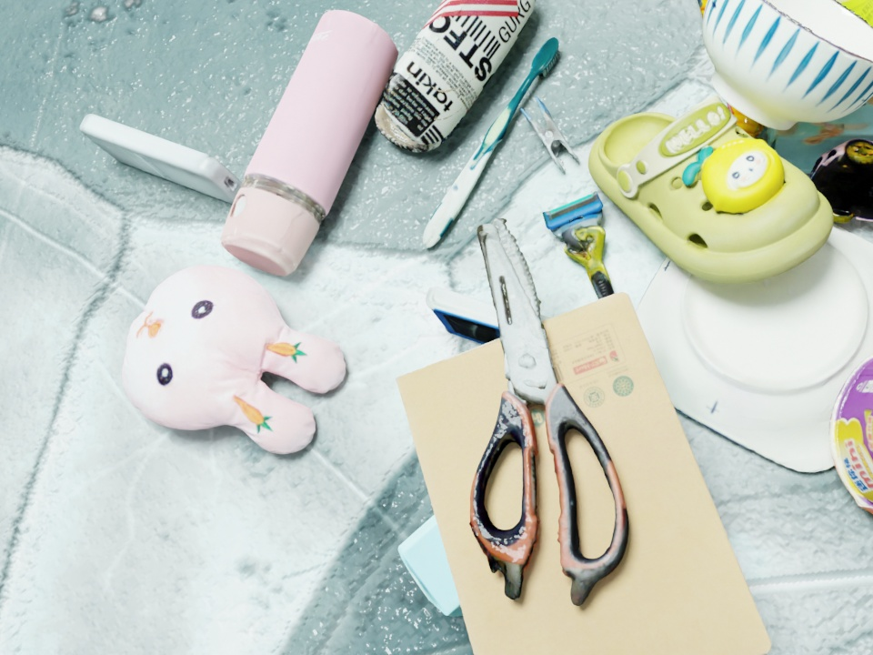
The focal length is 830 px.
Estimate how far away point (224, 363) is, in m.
0.563
